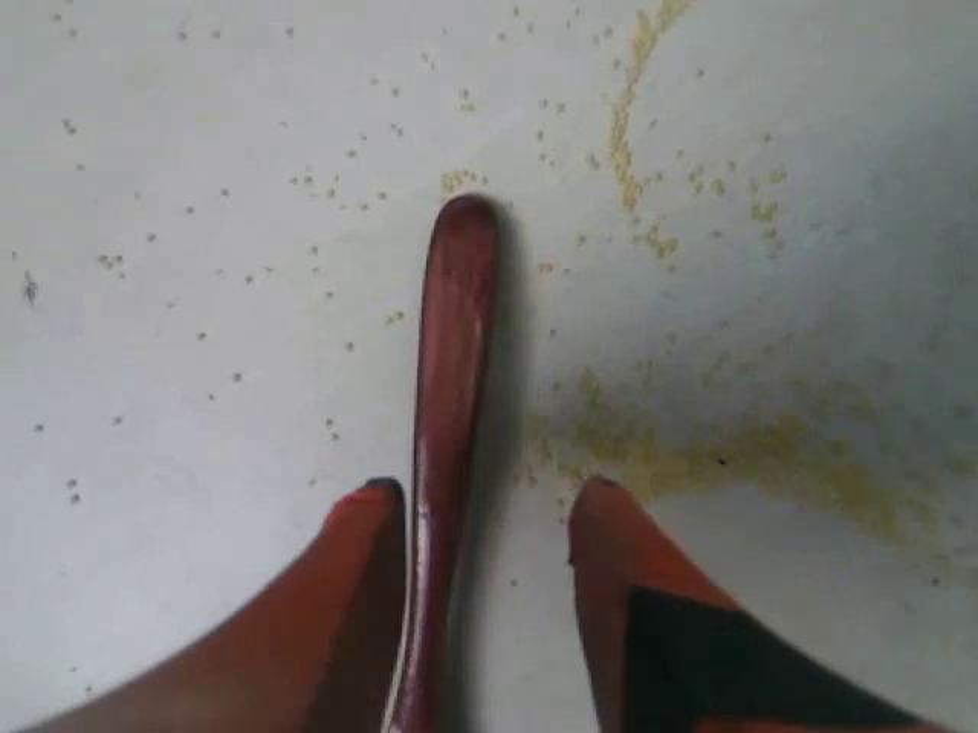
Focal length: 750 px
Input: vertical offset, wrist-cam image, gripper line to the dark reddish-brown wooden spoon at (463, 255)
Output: Nudge it 0.035 m up.
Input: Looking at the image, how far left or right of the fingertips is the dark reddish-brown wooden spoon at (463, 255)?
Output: It's 0.006 m to the left.
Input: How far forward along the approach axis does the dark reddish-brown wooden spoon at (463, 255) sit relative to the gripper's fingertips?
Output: That'd be 0.039 m.
